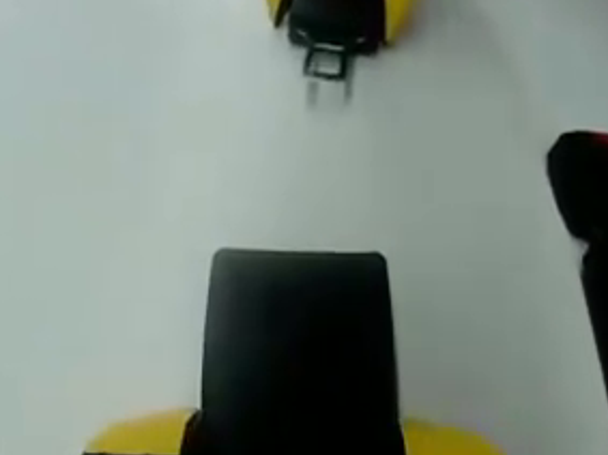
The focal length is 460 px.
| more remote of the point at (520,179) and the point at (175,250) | The point at (520,179) |
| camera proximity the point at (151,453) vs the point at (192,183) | The point at (151,453) |
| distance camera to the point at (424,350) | 14.4 cm |
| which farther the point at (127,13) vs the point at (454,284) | The point at (127,13) |
